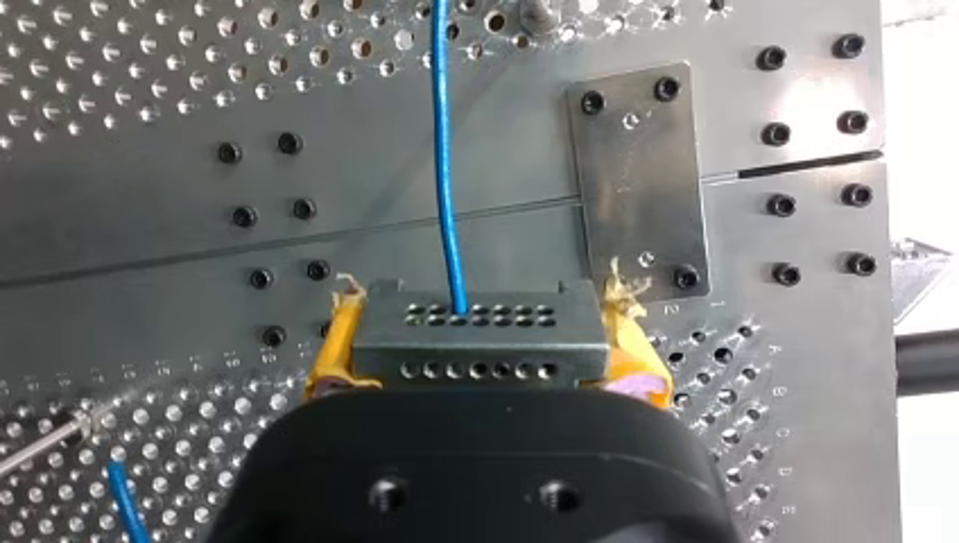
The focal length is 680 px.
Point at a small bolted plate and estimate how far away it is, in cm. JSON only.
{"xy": [634, 139], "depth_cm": 29.1}
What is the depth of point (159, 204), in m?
0.336
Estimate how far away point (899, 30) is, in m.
0.286
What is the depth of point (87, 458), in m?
0.378
